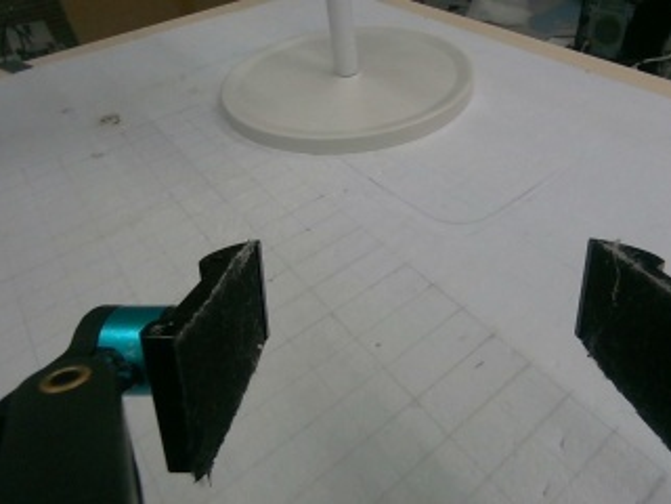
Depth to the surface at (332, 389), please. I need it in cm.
around 19.0 centimeters
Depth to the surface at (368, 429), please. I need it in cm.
around 17.6 centimeters
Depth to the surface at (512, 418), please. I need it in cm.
around 17.0 centimeters
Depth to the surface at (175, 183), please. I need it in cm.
around 31.2 centimeters
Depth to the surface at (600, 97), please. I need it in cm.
around 33.0 centimeters
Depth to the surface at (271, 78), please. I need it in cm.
around 38.9 centimeters
